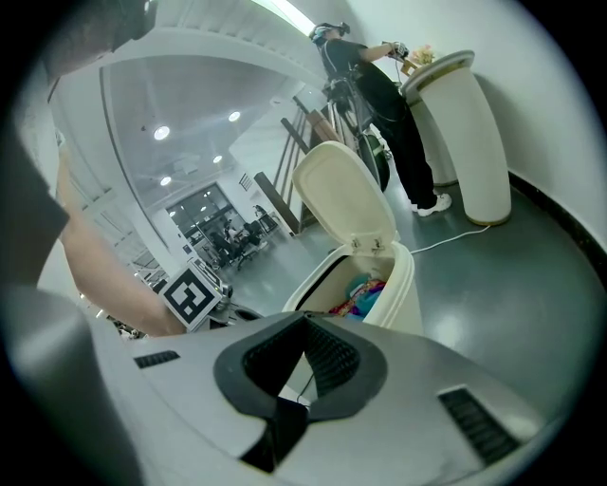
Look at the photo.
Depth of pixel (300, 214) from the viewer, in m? 2.75 m.
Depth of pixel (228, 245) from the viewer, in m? 3.09 m.
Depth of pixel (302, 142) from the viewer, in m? 3.49 m.
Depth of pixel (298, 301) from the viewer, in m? 0.33 m.
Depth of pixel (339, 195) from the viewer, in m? 0.29 m.
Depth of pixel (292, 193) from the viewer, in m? 2.80 m.
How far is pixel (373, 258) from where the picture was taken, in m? 0.31 m.
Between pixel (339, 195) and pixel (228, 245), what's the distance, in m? 3.36 m.
